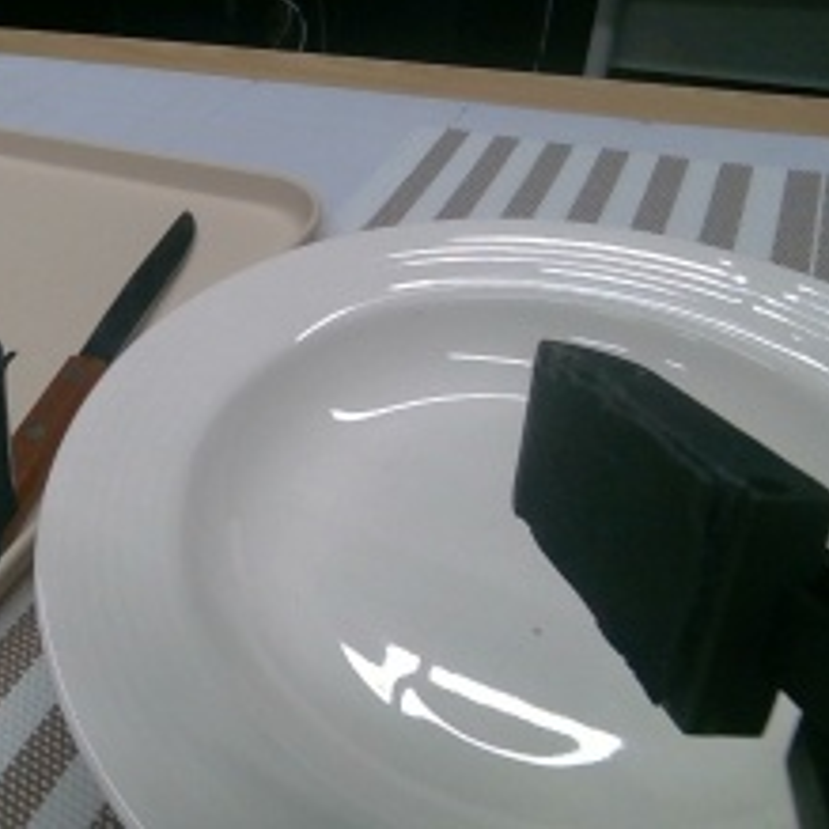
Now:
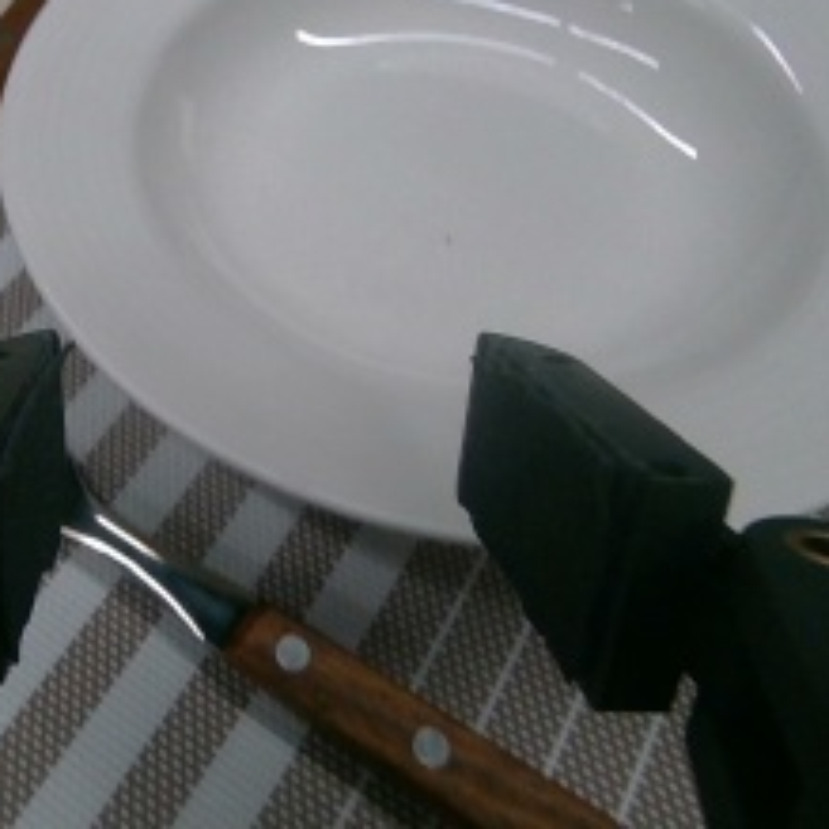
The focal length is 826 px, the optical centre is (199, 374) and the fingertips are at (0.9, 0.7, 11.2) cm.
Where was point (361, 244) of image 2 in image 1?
[440, 644]
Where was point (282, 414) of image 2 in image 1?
out of view
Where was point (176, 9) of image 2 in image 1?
[210, 399]
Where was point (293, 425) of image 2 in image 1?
out of view
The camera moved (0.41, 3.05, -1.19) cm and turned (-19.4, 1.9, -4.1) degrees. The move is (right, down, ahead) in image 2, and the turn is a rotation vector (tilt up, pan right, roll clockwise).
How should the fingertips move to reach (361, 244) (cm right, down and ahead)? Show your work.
In image 1: (440, 644)
Lens distortion: small
Corrected for the turn = (440, 644) rotated by (19.4, -1.9, 4.1) degrees = (390, 369)
Shift in y = 369 − 244 = 125 px
Pixels from centre = 369 − 374 = -5 px
Depth = (focal length × move down − pixels from centre × move ahead) ÷ shift = (826 × 3.05 − (-5) × (-1.19)) ÷ 125 = (2519.3 − 5.95) ÷ 125 = 2513.35 ÷ 125 = 20.1 cm
Right of the camera = (x − centre x) × depth ÷ focal length = (361 − 199) × 20.1 ÷ 826 = 3.9 cm
Down from the camera = (y − centre y) × depth ÷ focal length = (244 − 374) × 20.1 ÷ 826 = -3.2 cm
Offset = (right, down, depth) − fingertips = (3.9, -3.2, 20.1) − (0.9, 0.7, 11.2) = (3.0, -3.9, 8.9) cm
Between the fingers? no
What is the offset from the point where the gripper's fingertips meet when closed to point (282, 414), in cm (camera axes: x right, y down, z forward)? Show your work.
In image 1: out of view, so can't triangulate
Depth by eye ≈ 14.6 cm
Right of the camera = (x − centre x) × depth ÷ focal length = (282 − 199) × 14.6 ÷ 826 = 1.5 cm
Down from the camera = (y − centre y) × depth ÷ focal length = (414 − 374) × 14.6 ÷ 826 = 0.7 cm
Offset = (right, down, depth) − fingertips = (1.5, 0.7, 14.6) − (0.9, 0.7, 11.2) = (0.6, 0.0, 3.4) cm
Between the fingers? no
